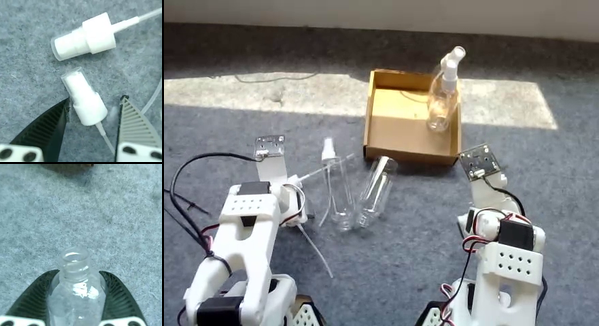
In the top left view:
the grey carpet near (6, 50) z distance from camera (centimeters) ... 11.6
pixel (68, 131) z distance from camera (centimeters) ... 13.8
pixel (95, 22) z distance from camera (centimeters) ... 9.3
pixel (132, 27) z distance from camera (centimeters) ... 11.2
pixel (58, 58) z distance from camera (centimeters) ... 11.1
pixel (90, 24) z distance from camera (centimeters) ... 9.4
